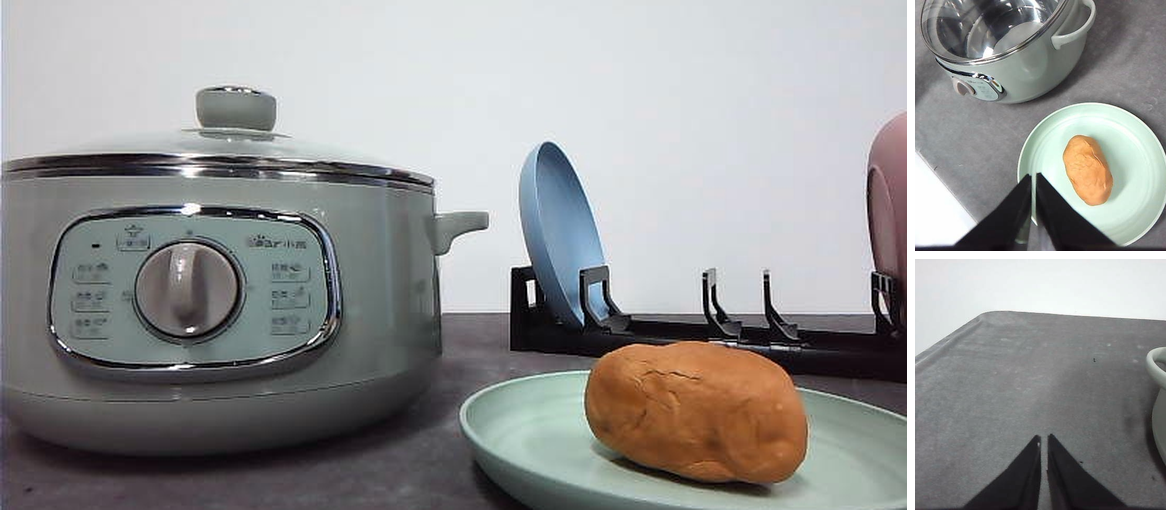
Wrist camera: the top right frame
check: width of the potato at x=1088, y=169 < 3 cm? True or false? False
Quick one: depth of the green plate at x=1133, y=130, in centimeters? The green plate at x=1133, y=130 sits about 33.1 cm away.
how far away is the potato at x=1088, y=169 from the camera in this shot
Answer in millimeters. 298 mm from the camera.
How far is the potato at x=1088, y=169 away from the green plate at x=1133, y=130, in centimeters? It comes to 9.2 cm.
